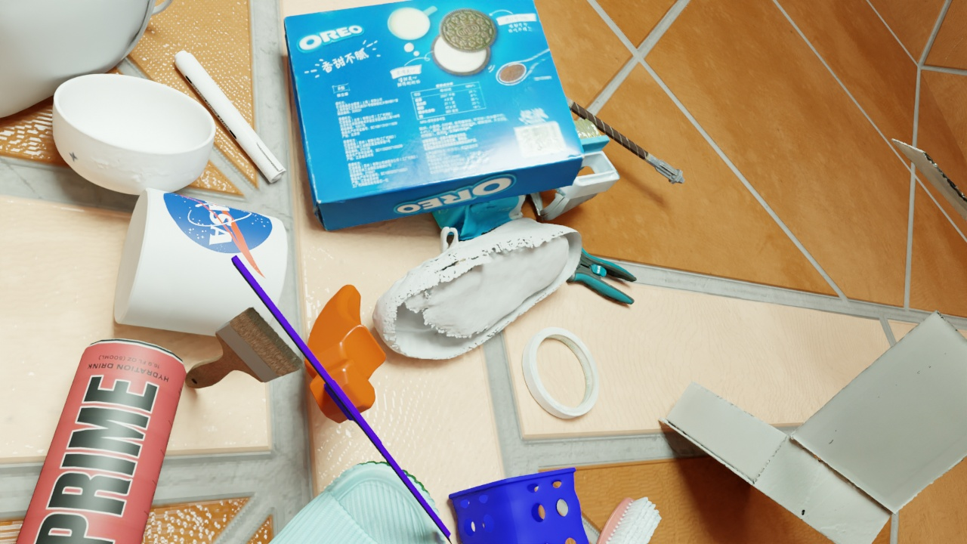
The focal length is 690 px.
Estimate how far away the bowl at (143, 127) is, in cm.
50.0
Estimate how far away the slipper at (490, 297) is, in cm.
64.7
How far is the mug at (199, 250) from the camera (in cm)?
49.2
